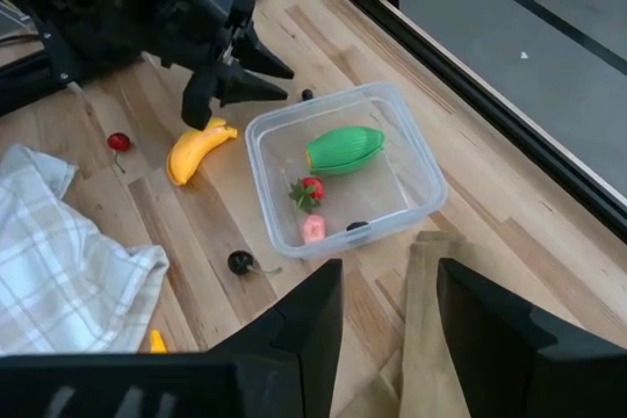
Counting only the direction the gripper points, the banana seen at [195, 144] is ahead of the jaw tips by 34.4 cm.
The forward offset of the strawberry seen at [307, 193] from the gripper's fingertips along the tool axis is 28.1 cm.
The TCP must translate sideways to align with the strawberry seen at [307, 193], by 6.6 cm left.
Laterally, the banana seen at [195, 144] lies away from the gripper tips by 20.4 cm left.
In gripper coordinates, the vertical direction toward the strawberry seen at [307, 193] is down.
